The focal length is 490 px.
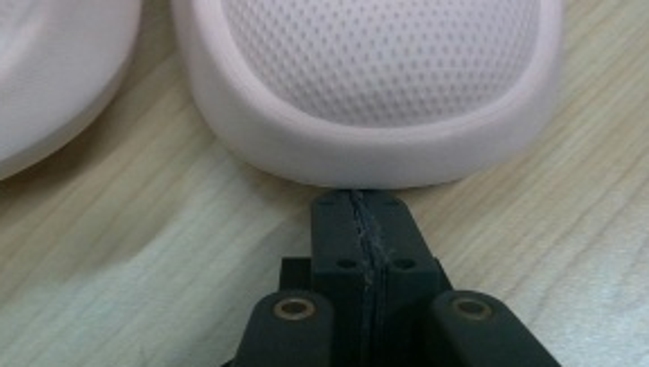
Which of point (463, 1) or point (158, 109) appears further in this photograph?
point (158, 109)

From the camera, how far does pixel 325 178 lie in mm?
92

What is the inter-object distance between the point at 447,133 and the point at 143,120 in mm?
77

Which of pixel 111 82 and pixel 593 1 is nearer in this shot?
pixel 111 82

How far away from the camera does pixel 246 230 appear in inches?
4.53

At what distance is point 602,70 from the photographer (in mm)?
129

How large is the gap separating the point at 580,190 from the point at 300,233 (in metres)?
0.067

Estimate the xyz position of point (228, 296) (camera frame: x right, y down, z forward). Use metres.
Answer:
(-0.022, 0.026, 0.109)

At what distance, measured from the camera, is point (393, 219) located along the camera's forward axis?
0.294ft

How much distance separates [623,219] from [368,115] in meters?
0.066

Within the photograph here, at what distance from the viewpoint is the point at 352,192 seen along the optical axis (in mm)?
99

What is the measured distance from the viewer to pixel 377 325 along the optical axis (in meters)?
0.078

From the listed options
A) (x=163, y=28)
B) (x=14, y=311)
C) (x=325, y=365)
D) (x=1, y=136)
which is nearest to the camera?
(x=325, y=365)

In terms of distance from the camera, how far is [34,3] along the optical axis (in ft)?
0.289

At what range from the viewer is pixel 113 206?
118mm

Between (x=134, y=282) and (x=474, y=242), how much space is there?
79 millimetres

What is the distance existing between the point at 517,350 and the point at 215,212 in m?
0.076

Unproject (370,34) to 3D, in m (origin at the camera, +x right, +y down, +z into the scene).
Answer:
(0.009, -0.028, 0.095)

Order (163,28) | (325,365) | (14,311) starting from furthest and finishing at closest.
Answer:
1. (163,28)
2. (14,311)
3. (325,365)

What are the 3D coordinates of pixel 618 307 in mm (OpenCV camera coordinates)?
(64, 27, 107)

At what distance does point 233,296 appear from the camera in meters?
0.109

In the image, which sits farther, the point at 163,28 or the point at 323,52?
the point at 163,28
